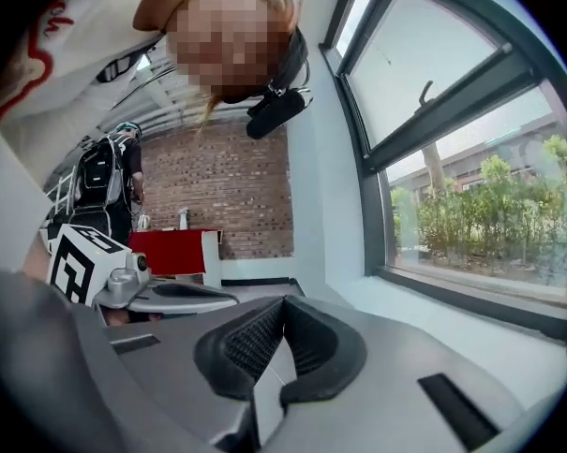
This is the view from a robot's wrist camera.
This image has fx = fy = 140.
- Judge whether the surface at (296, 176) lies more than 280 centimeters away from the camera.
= No.
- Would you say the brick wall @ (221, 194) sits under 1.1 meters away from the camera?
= No.
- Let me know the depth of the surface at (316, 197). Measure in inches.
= 32.8
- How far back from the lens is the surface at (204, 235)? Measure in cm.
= 125.3
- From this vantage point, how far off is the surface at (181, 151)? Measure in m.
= 1.733
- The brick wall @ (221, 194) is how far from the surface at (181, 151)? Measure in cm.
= 101.2
